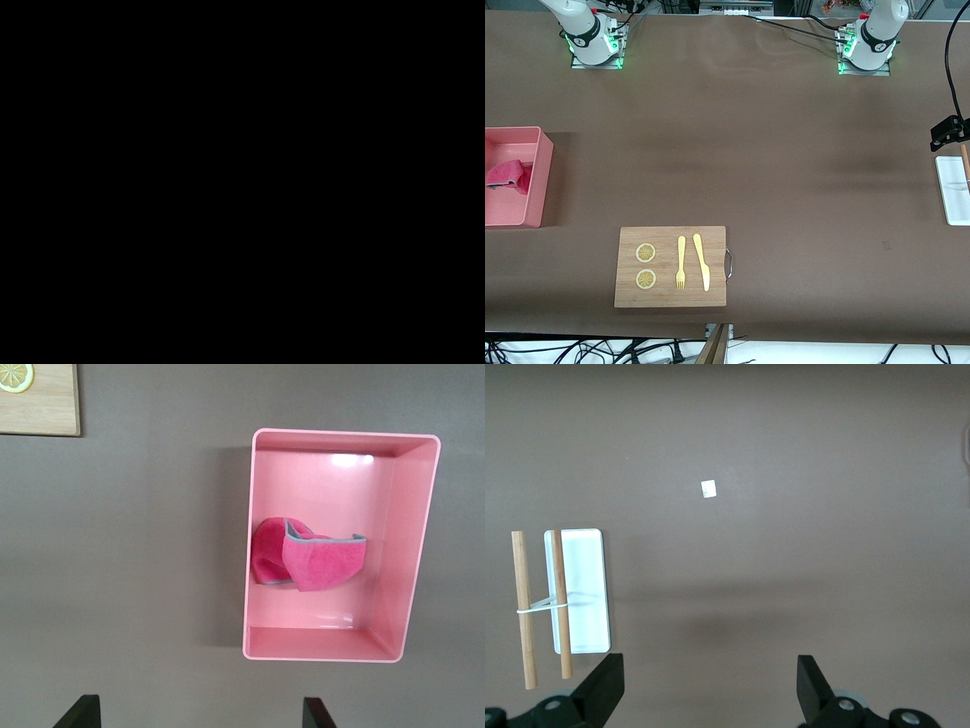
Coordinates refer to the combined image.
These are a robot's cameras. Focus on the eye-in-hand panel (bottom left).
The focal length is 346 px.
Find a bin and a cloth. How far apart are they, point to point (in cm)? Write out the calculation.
Bin: at (323, 644), depth ≈ 55.2 cm
Cloth: at (315, 560), depth ≈ 49.1 cm
Gap across the image ≈ 13.4 cm
Depth gap = 55.2 − 49.1 = 6.1 cm
Straight-line distance = √(gap across the image² + depth gap²) = √(13.4² + 6.1²) = 14.7 cm
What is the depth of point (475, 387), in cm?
50.7
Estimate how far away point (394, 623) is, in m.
0.529
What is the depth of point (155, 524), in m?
0.561
